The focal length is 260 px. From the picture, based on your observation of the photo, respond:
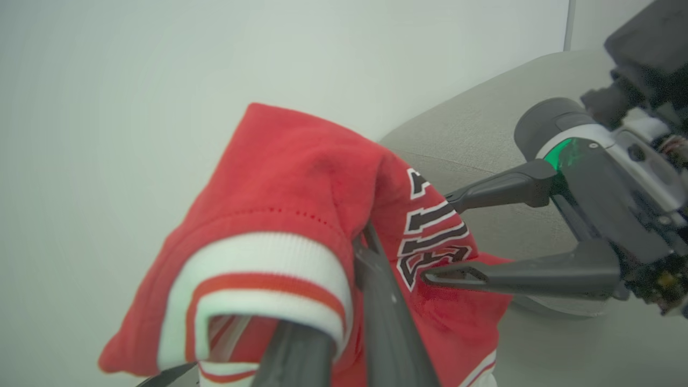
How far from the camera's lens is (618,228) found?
11.1 cm

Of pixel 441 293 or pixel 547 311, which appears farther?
pixel 547 311

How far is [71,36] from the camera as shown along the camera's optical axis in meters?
0.343

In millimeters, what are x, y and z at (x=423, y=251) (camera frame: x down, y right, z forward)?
(25, 41, 137)

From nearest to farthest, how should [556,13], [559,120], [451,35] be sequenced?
[559,120], [451,35], [556,13]

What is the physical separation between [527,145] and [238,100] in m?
0.503

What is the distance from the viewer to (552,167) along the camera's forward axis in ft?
0.487

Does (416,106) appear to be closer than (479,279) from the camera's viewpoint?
No

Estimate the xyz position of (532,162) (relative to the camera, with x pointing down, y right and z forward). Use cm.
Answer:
(-2.6, 11.4, 15.5)

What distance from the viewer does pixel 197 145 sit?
49.1cm

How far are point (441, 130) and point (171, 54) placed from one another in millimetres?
554

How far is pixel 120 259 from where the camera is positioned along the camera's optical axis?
468 millimetres

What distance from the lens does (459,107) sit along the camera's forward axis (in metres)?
0.707

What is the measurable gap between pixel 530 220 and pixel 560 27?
1407 mm

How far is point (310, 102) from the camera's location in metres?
0.601

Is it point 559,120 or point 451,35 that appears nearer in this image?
point 559,120

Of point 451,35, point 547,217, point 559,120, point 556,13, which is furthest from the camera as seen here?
point 556,13

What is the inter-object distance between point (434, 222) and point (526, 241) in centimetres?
37.9

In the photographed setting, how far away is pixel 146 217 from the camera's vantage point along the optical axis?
1.557ft

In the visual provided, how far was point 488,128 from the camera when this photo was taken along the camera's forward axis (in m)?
0.535

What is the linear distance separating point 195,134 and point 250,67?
0.556 ft

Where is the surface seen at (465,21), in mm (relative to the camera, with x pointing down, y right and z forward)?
(-588, 384, 808)

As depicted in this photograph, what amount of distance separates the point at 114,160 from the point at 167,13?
0.258m
